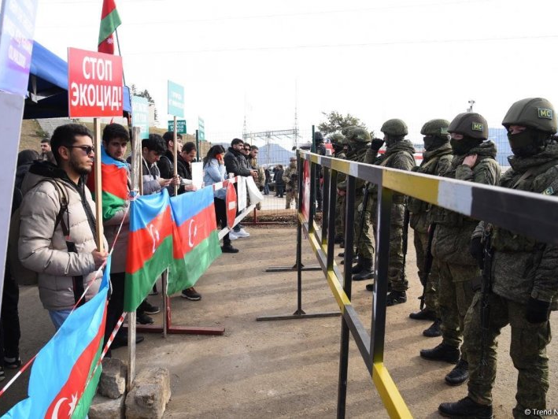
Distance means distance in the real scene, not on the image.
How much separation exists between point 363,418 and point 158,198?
95.5 inches

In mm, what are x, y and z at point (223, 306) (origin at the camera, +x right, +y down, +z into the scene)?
(-697, 1213, 5608)

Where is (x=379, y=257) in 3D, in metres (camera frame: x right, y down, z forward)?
(0.40, 0.19, 1.77)

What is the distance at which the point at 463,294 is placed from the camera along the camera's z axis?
11.9 feet

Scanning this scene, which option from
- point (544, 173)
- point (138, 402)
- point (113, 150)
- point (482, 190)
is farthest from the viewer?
point (113, 150)

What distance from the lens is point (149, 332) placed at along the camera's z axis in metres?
4.78

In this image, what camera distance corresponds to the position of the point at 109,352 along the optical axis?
4.01 m

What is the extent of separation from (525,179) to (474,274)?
3.73 feet

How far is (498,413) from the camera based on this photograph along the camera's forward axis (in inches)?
127

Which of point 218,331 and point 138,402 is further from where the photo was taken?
point 218,331

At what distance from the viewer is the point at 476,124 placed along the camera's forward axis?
12.4 feet

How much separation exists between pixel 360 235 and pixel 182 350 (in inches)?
115

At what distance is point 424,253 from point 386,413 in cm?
216

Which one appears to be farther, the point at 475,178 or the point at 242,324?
the point at 242,324

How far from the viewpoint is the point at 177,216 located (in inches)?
171

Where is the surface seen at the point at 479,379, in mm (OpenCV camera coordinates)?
(1377, 1164, 3051)

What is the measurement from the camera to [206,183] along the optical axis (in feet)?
26.1

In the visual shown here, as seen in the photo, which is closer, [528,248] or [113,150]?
[528,248]

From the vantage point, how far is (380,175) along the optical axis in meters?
1.83

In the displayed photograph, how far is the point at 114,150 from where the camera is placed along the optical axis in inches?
155

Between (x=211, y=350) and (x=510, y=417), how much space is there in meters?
2.63

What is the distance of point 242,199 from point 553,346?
5584 millimetres

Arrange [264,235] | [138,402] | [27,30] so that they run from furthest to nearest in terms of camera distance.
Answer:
[264,235] > [138,402] > [27,30]
